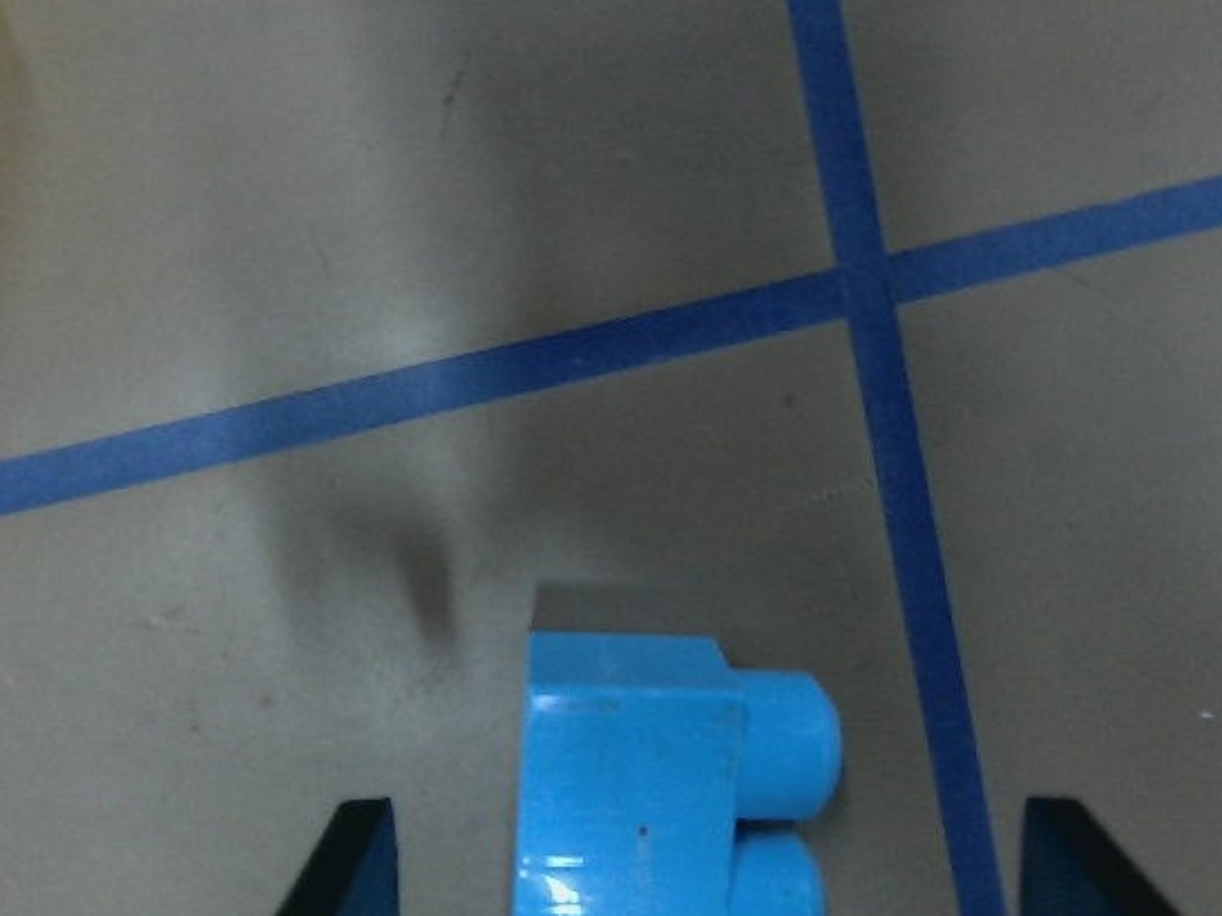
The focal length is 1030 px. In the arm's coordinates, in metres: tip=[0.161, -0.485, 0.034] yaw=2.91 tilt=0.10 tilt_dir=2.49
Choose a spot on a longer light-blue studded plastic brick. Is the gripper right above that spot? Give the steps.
Longer light-blue studded plastic brick: pixel (631, 821)
Where the gripper would land: (708, 792)
Error right in the image ≈ -0.012 m
Error up in the image ≈ -0.004 m
Image right, in the arm's axes = (cos(yaw), sin(yaw)) = (cos(2.91), sin(2.91)) = (-0.973, 0.230)
Image up, in the arm's axes = (-sin(yaw), cos(yaw)) = (-0.230, -0.973)
Move = error right × image right + error up × image up = -0.012 × (-0.973, 0.230) + (-0.004) × (-0.230, -0.973) = (0.013, 0.001) m
Target = tip + move = (0.161, -0.485) + (0.013, 0.001) = (0.174, -0.484) m
Length of the move = √(0.013² + 0.001²) = 0.013 m
Lined up (within 0.02 m)? 0.013 < 0.02, so yes
